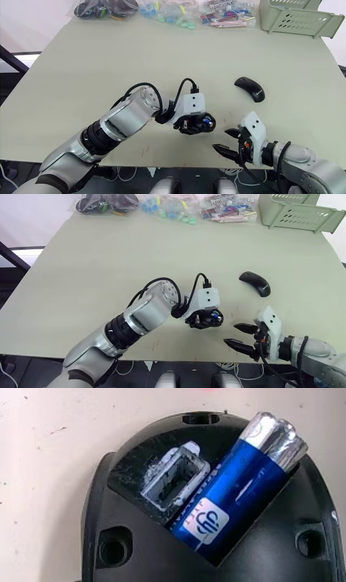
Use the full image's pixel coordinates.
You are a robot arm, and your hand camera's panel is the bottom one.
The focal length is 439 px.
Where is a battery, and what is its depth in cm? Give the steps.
Location: (241, 480)
Opposite edges: (193, 548), (289, 424)
Span in pixels = sqrt((289 - 193)^2 + (548 - 424)^2) = 157 px
Actual span ≈ 3.1 cm
Distance from the camera = focal length * actual span / span in pixels = 439 * 3.1 / 157 = 8.7 cm
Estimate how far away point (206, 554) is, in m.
0.084
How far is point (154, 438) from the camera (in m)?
0.092
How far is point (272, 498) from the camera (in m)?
0.087
